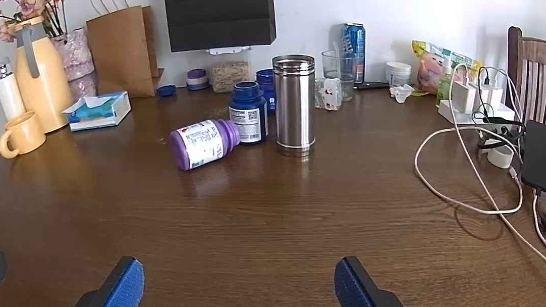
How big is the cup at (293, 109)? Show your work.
Physical span ~ 15.3 cm
Edges: (293, 54), (293, 155)
Apparent span = 155 - 54 = 101 px
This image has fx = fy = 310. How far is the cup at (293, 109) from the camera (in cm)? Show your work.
Distance = focal length * physical span / apparent span = 310 * 15.3 / 101 = 47.0 cm
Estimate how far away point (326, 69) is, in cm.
68.5
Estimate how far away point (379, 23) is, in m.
0.697
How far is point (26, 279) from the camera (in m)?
0.300
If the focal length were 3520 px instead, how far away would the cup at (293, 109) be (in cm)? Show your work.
Distance = focal length * physical span / apparent span = 3520 * 15.3 / 101 = 533.2 cm
